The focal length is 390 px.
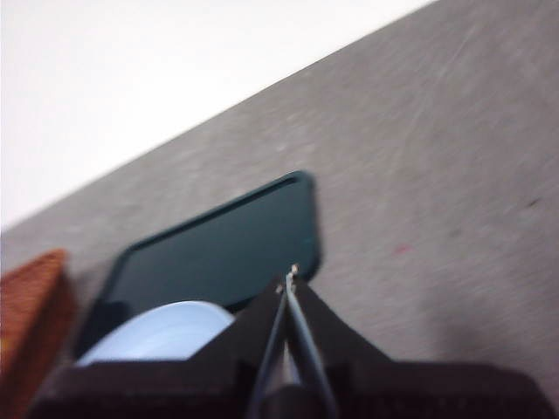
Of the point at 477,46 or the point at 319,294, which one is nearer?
the point at 319,294

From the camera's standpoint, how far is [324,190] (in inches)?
15.11

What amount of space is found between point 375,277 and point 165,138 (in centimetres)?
62.2

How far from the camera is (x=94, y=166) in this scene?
0.816 meters

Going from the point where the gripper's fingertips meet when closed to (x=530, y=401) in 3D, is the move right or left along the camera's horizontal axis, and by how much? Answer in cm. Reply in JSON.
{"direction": "right", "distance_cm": 3.2}

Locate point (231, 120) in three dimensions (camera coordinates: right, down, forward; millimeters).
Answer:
(-97, -152, 686)

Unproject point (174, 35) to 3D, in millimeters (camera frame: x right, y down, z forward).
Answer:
(-192, -296, 677)

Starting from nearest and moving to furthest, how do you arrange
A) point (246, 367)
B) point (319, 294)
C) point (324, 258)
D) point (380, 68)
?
point (246, 367), point (319, 294), point (324, 258), point (380, 68)

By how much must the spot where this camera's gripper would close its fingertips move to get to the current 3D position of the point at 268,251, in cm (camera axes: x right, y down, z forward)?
(-1.7, 0.9, 22.3)

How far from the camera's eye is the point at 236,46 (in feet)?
2.265

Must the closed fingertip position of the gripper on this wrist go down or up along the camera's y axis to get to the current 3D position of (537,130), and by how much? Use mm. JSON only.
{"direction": "up", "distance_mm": 89}

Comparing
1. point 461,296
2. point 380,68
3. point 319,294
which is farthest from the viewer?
point 380,68

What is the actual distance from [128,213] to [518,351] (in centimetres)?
53.5

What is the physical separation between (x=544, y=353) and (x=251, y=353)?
6.90 inches

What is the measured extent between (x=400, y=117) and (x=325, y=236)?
0.563ft

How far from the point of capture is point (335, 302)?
27.6cm

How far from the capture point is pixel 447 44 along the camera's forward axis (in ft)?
1.611

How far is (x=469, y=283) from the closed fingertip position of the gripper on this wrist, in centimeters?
15.8

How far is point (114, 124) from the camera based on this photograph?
76.6 centimetres

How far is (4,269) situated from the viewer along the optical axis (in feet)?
2.265

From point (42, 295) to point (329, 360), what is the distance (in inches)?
15.41

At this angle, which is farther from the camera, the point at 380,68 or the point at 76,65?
the point at 76,65

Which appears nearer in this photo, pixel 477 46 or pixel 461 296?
pixel 461 296

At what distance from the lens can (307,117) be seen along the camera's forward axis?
53.7cm

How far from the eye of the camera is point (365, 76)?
0.543 metres

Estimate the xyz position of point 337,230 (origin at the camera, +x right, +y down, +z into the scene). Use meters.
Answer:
(0.043, 0.019, 0.330)

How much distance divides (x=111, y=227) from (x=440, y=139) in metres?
0.471
